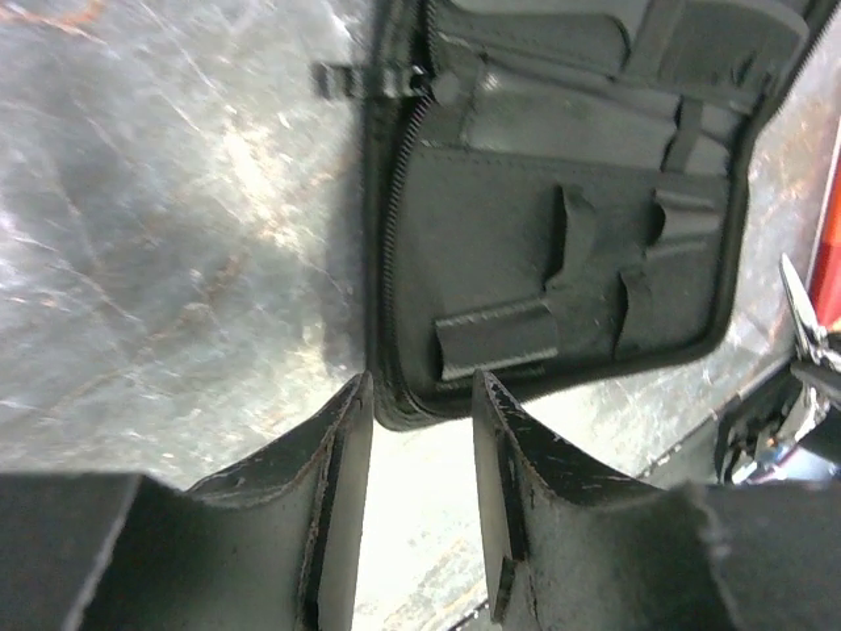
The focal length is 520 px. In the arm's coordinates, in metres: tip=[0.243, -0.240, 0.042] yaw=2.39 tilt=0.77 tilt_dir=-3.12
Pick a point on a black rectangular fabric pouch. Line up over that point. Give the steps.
Black rectangular fabric pouch: at (559, 145)
Where the gripper would land: (382, 353)
Gap right in the image ≈ 0.076 m
Gap up in the image ≈ 0.062 m
Image right, in the arm's axes = (cos(yaw), sin(yaw)) = (cos(2.39), sin(2.39)) = (-0.731, 0.683)
Image up, in the arm's axes = (-sin(yaw), cos(yaw)) = (-0.683, -0.731)
Move = gap right × image right + gap up × image up = 0.076 × (-0.731, 0.683) + 0.062 × (-0.683, -0.731) = (-0.098, 0.007) m
Target = tip + move = (0.243, -0.240) + (-0.098, 0.007) = (0.145, -0.233) m
Length of the move = √((-0.098)² + 0.007²) = 0.098 m
Already lined up (within 0.02 m)? 0.098 ≥ 0.02, so no
